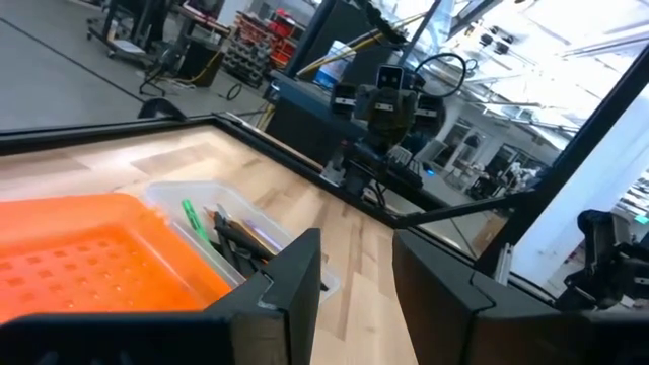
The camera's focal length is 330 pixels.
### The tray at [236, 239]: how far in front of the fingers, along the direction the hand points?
24.0 cm

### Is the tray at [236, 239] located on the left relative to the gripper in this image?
yep

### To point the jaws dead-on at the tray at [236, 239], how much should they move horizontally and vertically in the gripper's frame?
left by 11.6 cm, down by 13.4 cm

